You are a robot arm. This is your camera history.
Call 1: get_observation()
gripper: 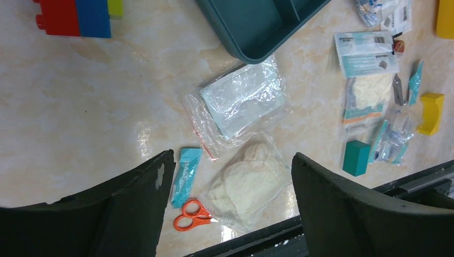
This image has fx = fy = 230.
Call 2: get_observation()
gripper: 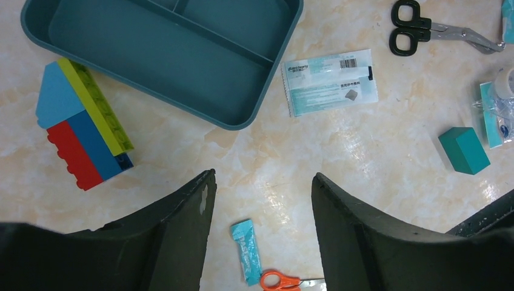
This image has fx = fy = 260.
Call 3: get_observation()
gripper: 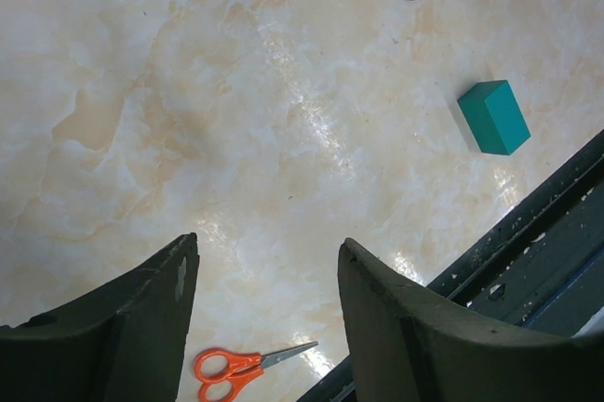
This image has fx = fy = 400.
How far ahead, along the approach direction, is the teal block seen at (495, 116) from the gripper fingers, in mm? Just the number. 145
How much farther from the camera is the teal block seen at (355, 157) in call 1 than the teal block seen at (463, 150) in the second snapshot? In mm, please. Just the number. 67
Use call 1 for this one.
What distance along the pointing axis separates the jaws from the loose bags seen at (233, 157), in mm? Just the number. 73
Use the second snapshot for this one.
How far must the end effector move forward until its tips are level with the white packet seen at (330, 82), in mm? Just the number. 157
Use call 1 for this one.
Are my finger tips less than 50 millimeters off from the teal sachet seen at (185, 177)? no
